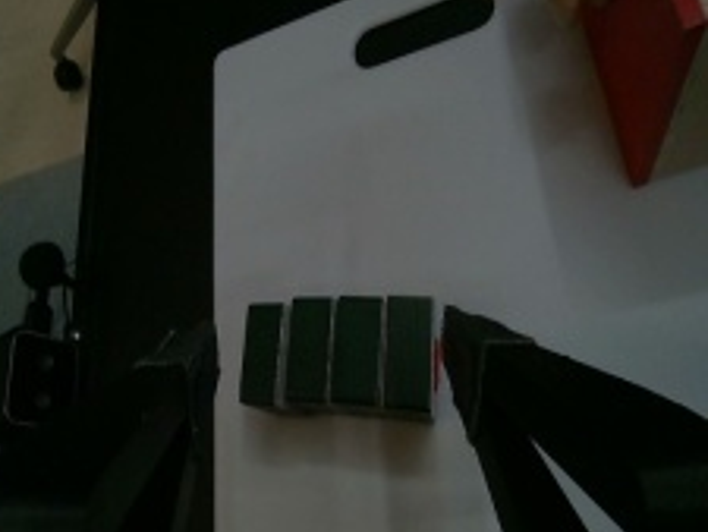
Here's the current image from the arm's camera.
What's the actual width across the dark green sushi roll? Answer in a sentence.
The real-world width of the dark green sushi roll is close to 1.9 centimeters.
Would you say the white cutting board or the dark green sushi roll is farther from the camera? Answer in a sentence.
Comparing how far the white cutting board and the dark green sushi roll are from the camera, the farther is the white cutting board.
For the log: distance between the white cutting board @ x=376, y=162 and the dark green sushi roll @ x=344, y=357? Answer in a sentence.
The white cutting board and the dark green sushi roll sit about 9.0 centimeters from each other.
